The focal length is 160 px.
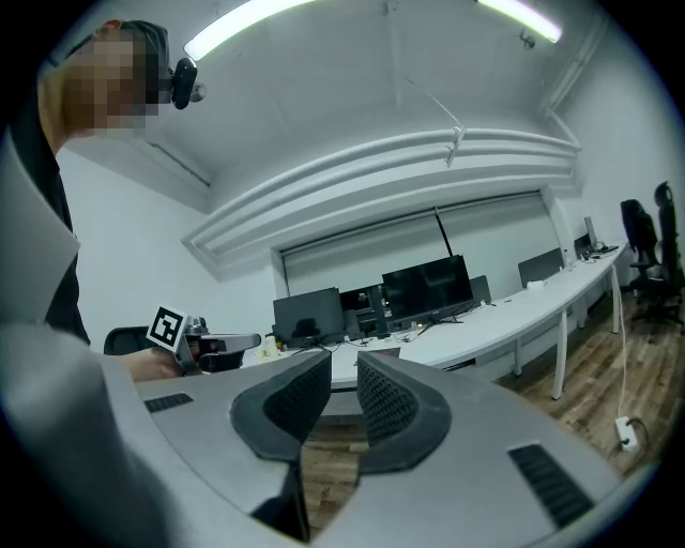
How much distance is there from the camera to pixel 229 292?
1686 millimetres

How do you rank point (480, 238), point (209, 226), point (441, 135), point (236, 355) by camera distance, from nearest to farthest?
1. point (236, 355)
2. point (441, 135)
3. point (209, 226)
4. point (480, 238)

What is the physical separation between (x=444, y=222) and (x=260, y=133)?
2.499m

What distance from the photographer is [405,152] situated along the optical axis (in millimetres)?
1349

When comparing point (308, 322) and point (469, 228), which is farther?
point (469, 228)

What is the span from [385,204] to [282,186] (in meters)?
0.929

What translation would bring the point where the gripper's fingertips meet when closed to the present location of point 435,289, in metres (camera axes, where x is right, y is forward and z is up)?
(0.654, 0.948, -0.065)

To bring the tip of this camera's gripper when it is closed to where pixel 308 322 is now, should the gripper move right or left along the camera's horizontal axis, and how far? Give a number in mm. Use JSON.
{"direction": "left", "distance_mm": 277}

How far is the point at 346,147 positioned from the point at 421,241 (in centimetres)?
129.9

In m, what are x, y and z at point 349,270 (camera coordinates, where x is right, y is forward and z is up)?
(0.058, 1.645, 0.028)

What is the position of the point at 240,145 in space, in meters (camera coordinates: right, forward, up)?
(-1.410, 1.633, 1.746)

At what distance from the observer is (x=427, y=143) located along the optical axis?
923mm

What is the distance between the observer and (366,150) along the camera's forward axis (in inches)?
37.62

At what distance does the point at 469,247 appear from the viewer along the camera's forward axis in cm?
141.0

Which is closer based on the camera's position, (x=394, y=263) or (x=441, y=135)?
(x=441, y=135)

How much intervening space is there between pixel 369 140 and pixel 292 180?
3.511 ft

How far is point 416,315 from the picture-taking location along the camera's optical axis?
1.068 m

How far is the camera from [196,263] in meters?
1.471

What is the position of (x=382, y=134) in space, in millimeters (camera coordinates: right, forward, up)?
(430, 1441, 1538)

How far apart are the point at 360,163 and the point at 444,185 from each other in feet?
2.881

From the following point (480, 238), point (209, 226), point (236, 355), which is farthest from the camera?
point (480, 238)

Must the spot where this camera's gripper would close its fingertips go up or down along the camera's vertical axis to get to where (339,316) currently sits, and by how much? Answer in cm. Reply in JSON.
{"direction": "down", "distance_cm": 28.1}

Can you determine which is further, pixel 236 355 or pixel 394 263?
pixel 394 263

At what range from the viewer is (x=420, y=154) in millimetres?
1051

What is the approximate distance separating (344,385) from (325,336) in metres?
0.660

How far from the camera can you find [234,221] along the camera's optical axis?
1359mm

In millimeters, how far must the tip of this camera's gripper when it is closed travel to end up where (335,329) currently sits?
1165
